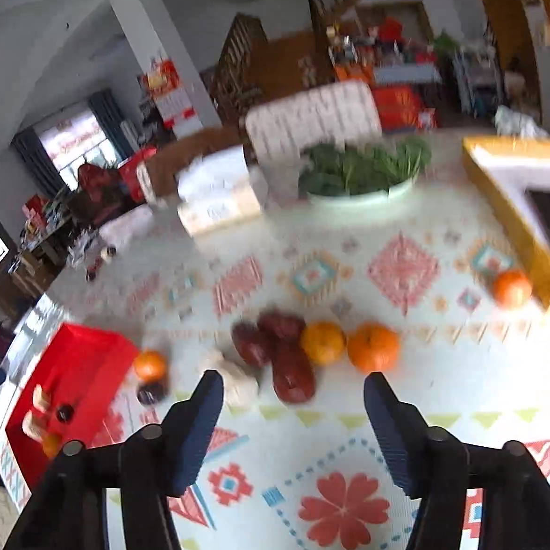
Would shoving the red tray at <84, 363> rightward bring it closer to the middle of the picture?
=> yes
If you stood beside the camera facing the same way as the lens, which side is the red tray at <84, 363> on, left or right?
=> left
